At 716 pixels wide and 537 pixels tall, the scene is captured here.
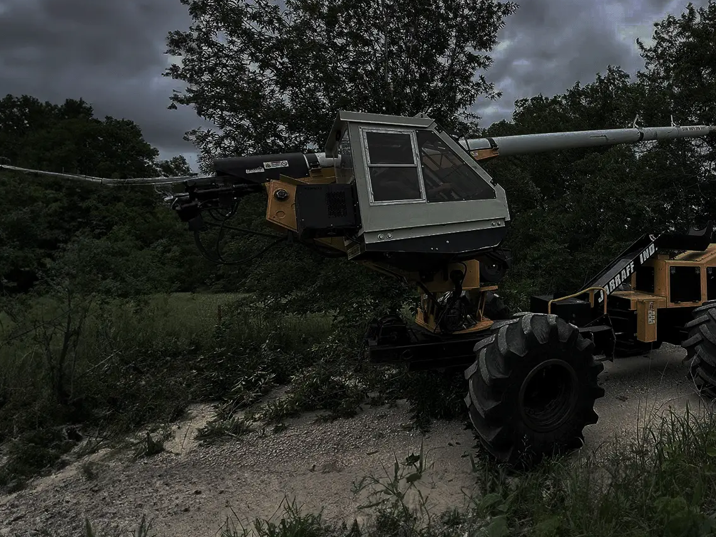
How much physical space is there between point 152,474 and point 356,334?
3.49 meters

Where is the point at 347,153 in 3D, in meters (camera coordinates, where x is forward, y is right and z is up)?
(4.25, -0.06, 0.98)

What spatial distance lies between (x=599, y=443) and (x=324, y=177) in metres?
3.53

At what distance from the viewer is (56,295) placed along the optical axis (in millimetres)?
6894

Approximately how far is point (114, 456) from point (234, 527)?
2.07 metres

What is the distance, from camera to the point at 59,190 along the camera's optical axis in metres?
9.62

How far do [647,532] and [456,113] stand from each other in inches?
318

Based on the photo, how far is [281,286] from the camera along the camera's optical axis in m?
7.84

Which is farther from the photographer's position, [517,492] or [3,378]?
[3,378]

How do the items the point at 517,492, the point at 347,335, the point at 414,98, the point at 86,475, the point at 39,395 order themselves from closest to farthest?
the point at 517,492, the point at 86,475, the point at 39,395, the point at 347,335, the point at 414,98

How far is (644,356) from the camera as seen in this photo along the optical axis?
6668mm

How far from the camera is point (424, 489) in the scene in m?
3.76

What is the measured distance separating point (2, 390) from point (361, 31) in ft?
23.8

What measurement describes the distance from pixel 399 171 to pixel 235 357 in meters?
4.32

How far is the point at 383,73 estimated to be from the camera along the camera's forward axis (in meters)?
8.48

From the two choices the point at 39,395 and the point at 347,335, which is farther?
the point at 347,335

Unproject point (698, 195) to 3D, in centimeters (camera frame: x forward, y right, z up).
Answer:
(1176, 889, 190)

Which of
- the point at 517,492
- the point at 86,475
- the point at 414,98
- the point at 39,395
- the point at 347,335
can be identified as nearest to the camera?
the point at 517,492

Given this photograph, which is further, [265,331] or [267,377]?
[265,331]

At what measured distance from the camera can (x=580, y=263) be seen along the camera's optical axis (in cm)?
1109

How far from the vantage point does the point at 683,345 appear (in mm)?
4807

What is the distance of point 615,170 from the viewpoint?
12225 mm

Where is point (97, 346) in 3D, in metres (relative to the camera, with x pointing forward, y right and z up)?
(7.35, -3.59, -1.11)
